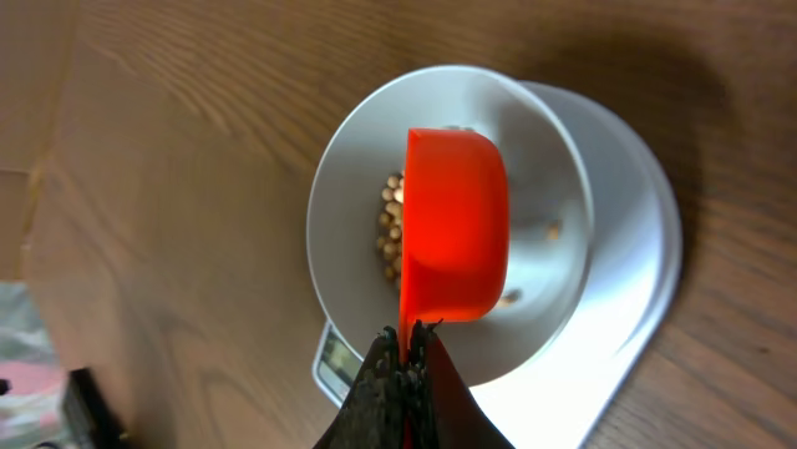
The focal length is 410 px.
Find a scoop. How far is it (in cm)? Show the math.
Location: (455, 250)
Endpoints: (403, 237), (509, 241)
Apparent span = √((509 - 403)² + (241 - 237)²) = 106 px
True span ≈ 2.7 cm
Depth = focal length × true span / apparent span = 410 × 2.7 / 106 = 10.4 cm
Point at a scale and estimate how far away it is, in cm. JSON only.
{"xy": [543, 403], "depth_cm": 18.1}
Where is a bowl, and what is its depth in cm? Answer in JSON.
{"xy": [446, 95], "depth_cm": 15.8}
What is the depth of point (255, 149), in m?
0.35
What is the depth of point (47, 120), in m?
0.67
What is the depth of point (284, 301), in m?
0.32
